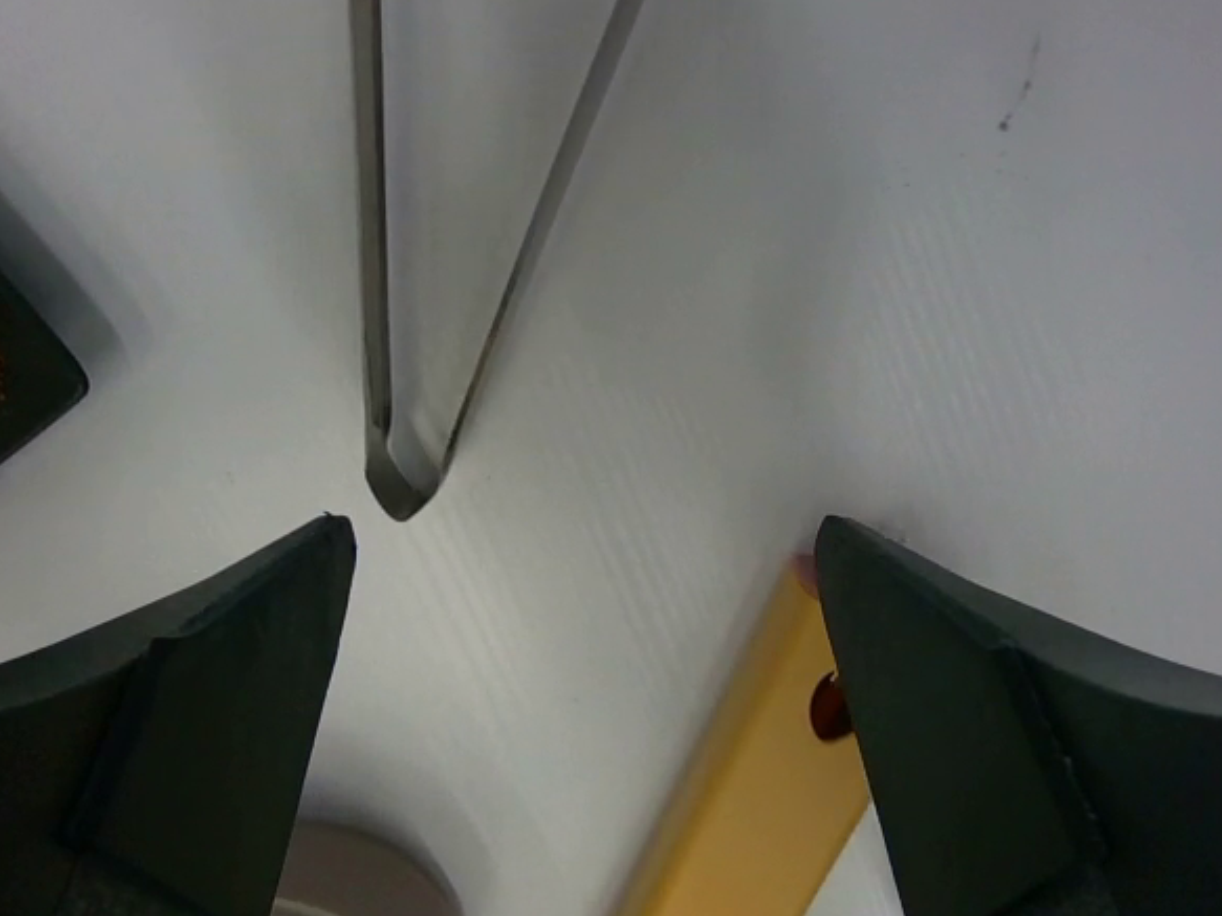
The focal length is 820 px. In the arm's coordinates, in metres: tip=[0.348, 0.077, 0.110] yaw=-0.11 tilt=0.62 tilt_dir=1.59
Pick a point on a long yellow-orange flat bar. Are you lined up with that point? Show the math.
Long yellow-orange flat bar: pixel (751, 801)
Spot straight below the gripper: (616, 410)
Error right in the picture ≈ 0.043 m
Error up in the picture ≈ -0.119 m
Picture right, in the arm's axes = (cos(yaw), sin(yaw)) = (cos(-0.11), sin(-0.11)) = (0.994, -0.110)
Picture up, in the arm's axes = (-sin(yaw), cos(yaw)) = (0.110, 0.994)
Move = error right · picture right + error up · picture up = 0.043 · (0.994, -0.110) + (-0.119) · (0.110, 0.994) = (0.030, -0.123) m
New position = tip + move = (0.348, 0.077) + (0.030, -0.123) = (0.378, -0.046) m
Distance to move = √(0.030² + (-0.123)²) = 0.127 m
Lined up (within 0.02 m)? 0.127 ≥ 0.02, so no
